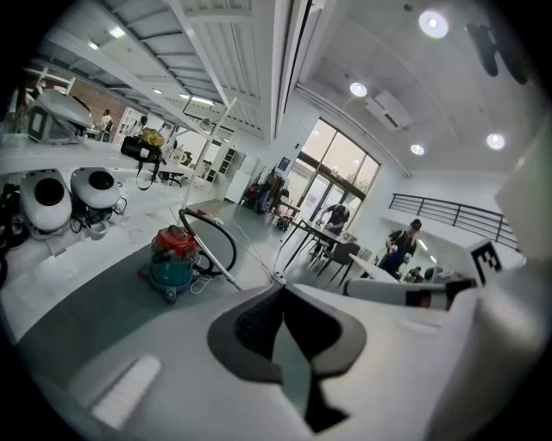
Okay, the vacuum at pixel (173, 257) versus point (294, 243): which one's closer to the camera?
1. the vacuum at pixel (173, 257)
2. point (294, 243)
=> 1.
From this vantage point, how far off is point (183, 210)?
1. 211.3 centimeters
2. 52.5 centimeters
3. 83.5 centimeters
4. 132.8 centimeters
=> 3.
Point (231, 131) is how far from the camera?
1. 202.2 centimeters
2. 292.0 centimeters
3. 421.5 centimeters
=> 3.
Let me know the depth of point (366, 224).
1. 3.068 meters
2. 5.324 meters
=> 2.
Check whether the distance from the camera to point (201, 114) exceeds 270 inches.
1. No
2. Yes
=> 1.
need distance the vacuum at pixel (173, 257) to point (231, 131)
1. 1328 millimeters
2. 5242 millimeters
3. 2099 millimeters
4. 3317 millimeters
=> 2.
